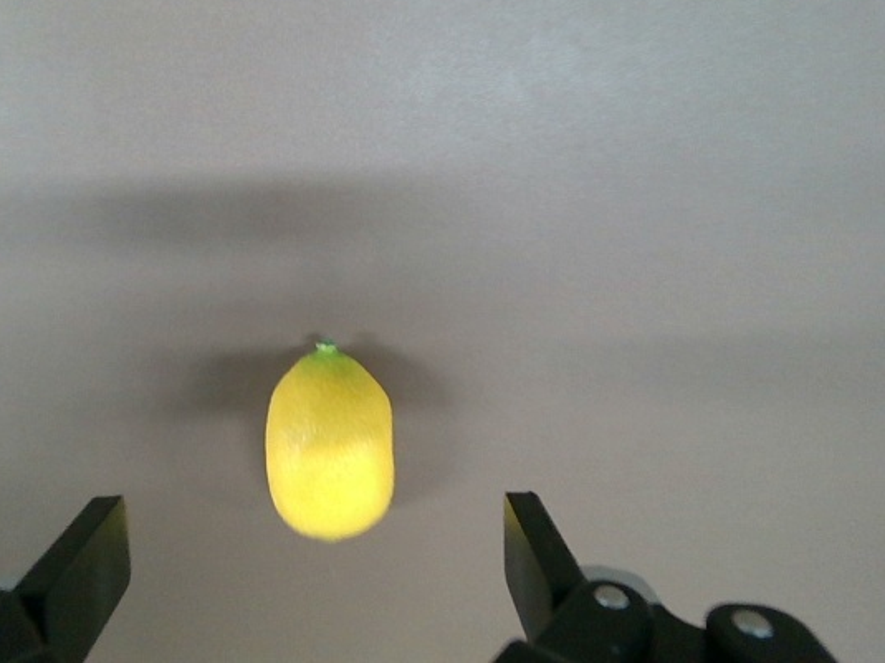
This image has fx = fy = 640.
Query: Robot, is the lemon under 20 centimetres from your finger tips? Write 1 for yes and 0 for no.
Result: 1
